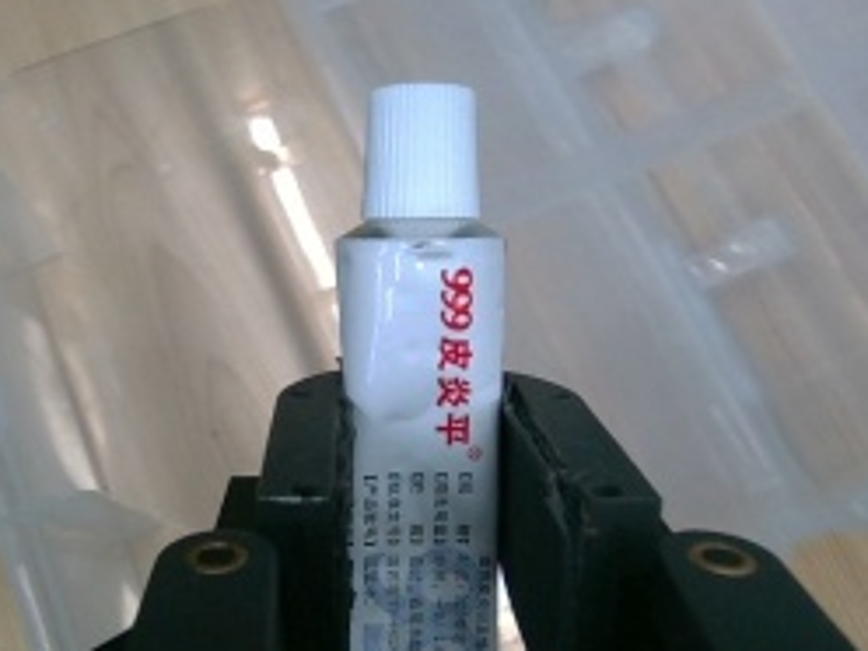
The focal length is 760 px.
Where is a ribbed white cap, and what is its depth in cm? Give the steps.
Location: (421, 113)
Edges: (421, 85), (421, 215)
Size in the image = 215 - 85 = 130 px
Actual size ~ 1.7 cm
Distance from the camera = focal length * actual size / size in the image = 760 * 1.7 / 130 = 9.9 cm
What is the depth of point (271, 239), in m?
0.32
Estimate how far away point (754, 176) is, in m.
0.33
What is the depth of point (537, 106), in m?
0.34
